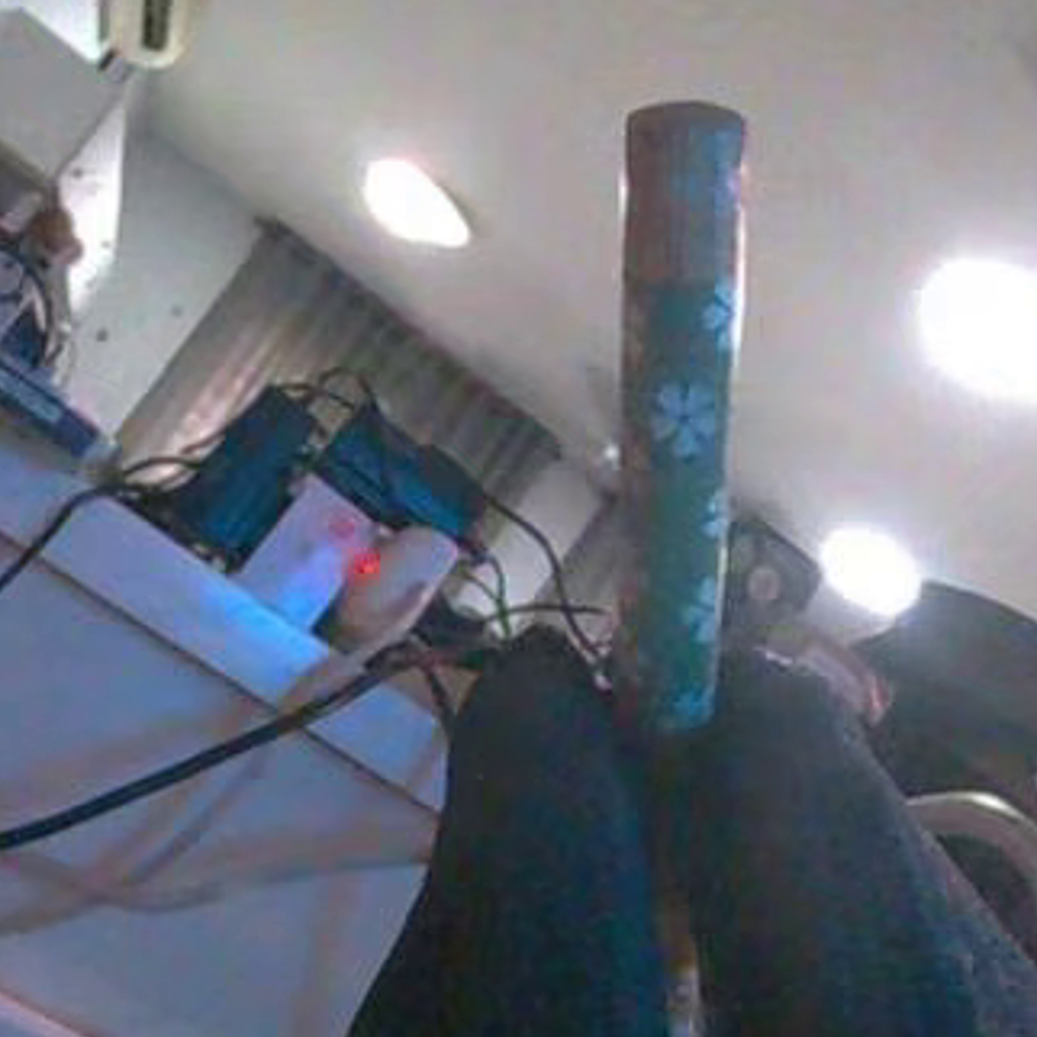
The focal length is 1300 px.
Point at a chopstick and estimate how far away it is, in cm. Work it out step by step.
Location: (677, 400)
Endpoints: (672, 735), (685, 104)
Apparent size = √((685 - 672)² + (735 - 104)²) = 631 px
True size ≈ 4.1 cm
Distance from the camera = focal length × true size / apparent size = 1300 × 4.1 / 631 = 8.4 cm
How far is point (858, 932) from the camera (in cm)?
6.7
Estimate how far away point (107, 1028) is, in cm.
54.1
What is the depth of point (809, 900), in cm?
6.9
